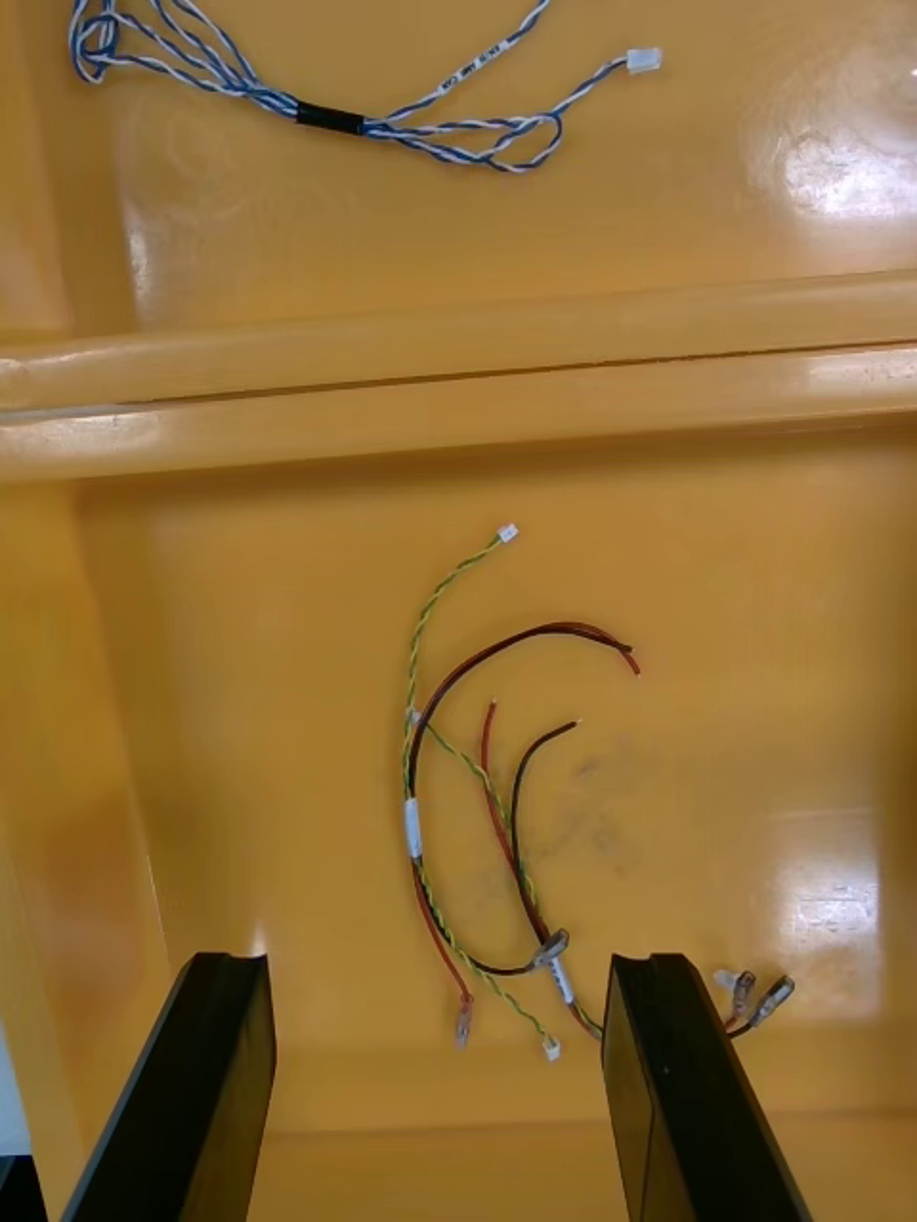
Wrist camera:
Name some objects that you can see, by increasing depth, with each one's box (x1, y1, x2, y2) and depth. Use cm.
- yellow plastic bin: [0, 0, 917, 1222], 17.4 cm
- blue and white cable: [69, 0, 661, 174], 21.1 cm

